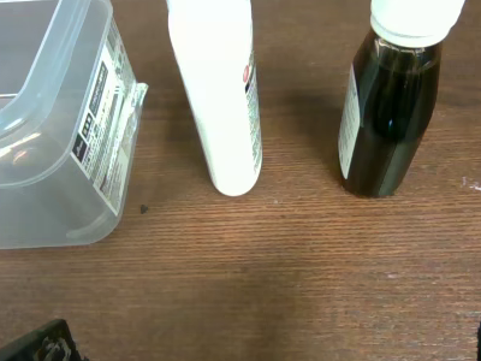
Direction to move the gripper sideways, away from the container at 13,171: right.
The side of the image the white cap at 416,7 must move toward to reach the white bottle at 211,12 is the left.
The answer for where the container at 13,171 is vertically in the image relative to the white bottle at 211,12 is down.
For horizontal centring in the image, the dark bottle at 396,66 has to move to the left.
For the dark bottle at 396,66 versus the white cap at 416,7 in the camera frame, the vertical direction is down.
